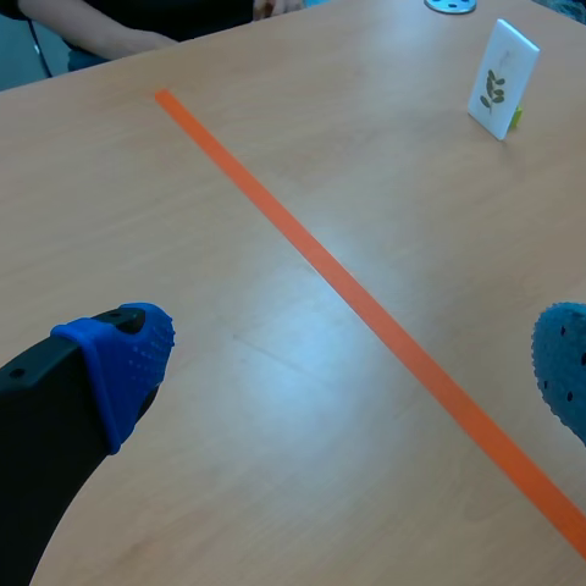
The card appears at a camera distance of 47.6 cm.
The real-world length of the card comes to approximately 9.4 cm.
